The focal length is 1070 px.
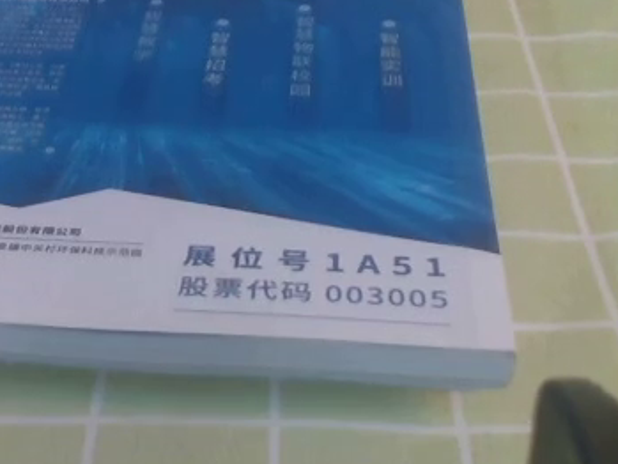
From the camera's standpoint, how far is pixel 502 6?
441mm

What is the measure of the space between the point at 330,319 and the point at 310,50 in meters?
0.124

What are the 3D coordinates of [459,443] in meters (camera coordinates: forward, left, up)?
(0.278, -0.038, -0.054)

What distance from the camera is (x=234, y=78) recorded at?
34.7 cm

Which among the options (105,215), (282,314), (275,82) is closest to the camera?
(282,314)

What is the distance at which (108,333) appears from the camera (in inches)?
10.37

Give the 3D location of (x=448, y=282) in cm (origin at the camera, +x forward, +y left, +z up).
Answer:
(27.8, -3.5, -1.3)

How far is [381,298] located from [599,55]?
0.618ft

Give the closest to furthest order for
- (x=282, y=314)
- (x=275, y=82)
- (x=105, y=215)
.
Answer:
(x=282, y=314) → (x=105, y=215) → (x=275, y=82)

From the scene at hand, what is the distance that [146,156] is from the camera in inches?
12.44

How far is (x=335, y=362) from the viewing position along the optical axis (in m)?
0.266

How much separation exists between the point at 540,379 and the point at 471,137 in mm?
76

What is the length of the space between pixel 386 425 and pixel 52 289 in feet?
0.309

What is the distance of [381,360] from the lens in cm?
26.5

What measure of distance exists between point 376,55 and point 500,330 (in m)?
0.126

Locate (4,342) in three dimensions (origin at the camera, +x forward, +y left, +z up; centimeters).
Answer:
(26.6, 7.7, -2.8)

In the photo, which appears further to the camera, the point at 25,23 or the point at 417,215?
the point at 25,23

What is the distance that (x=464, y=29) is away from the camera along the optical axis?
14.65 inches

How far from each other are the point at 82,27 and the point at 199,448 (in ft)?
0.551

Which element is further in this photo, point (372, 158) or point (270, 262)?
point (372, 158)

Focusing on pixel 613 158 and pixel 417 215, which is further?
pixel 613 158

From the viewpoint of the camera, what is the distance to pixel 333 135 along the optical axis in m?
0.325

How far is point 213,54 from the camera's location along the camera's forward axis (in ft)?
1.175
